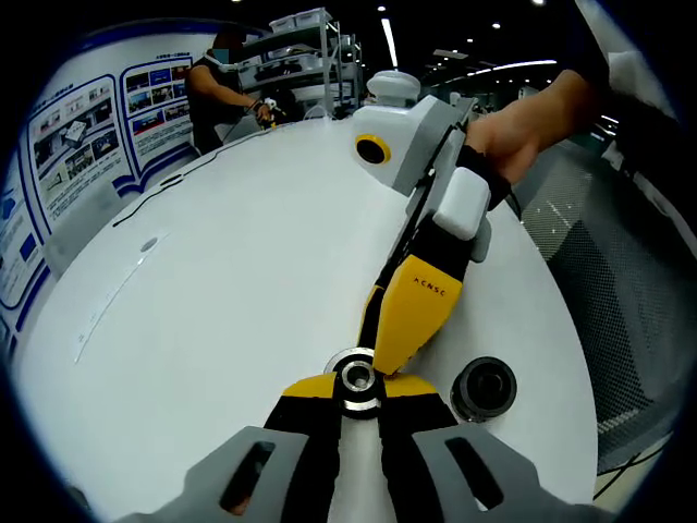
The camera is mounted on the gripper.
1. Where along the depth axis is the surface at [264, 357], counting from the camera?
about 15.1 centimeters
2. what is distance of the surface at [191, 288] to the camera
about 20.8 centimeters
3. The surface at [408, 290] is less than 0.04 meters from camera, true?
no
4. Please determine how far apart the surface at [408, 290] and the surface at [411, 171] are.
about 9.5 centimeters
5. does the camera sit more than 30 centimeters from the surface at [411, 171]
no
